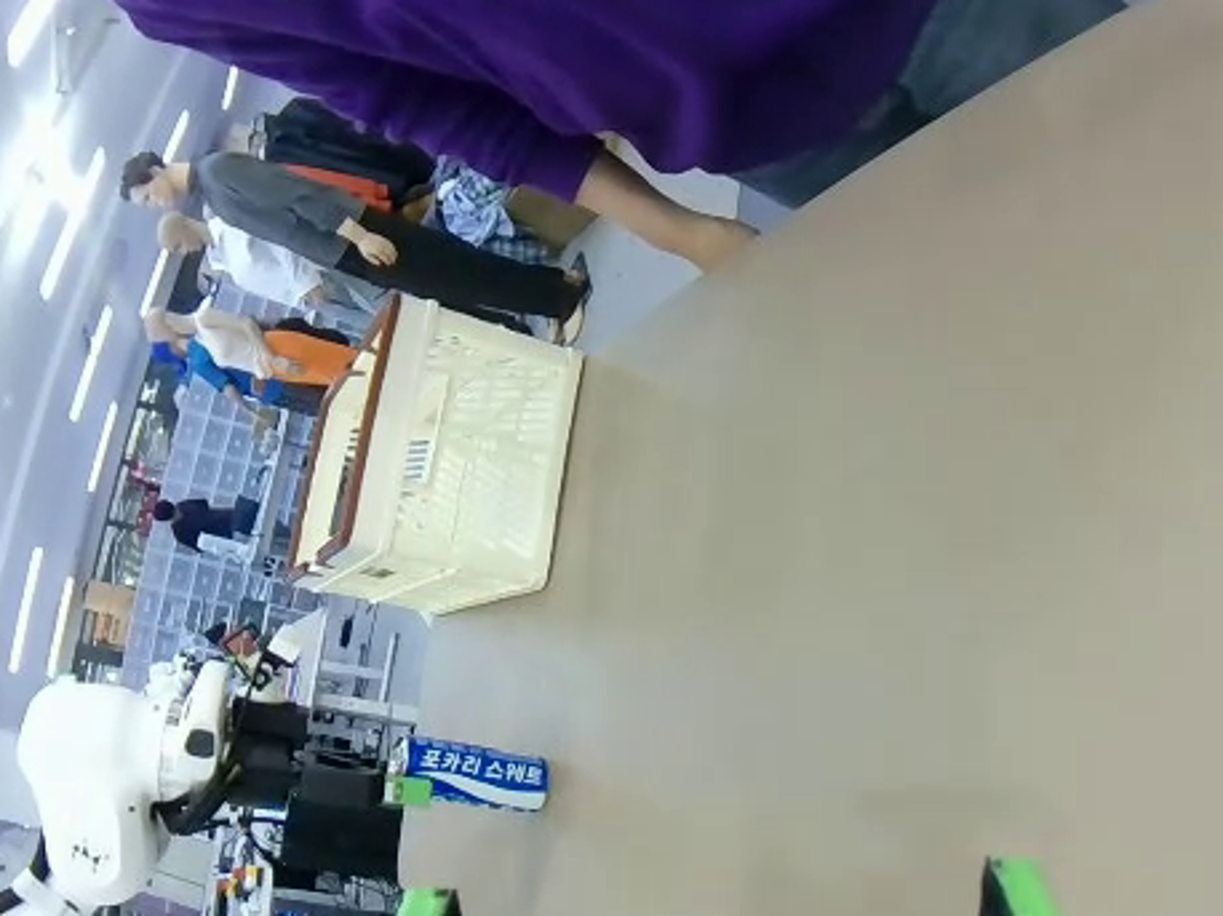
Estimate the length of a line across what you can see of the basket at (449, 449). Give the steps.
Real size: about 19.3 cm
Opposite edges: (369, 444), (559, 499)
Size in the image = sqrt((559 - 369)^2 + (499 - 444)^2) = 198 px
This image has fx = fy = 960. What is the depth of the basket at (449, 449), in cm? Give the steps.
Distance = focal length * real size / size in the image = 960 * 19.3 / 198 = 93.6 cm
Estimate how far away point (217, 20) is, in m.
0.580
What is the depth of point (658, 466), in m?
0.773
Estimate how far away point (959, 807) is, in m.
0.429
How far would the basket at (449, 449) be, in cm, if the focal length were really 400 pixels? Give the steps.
Distance = focal length * real size / size in the image = 400 * 19.3 / 198 = 39.0 cm
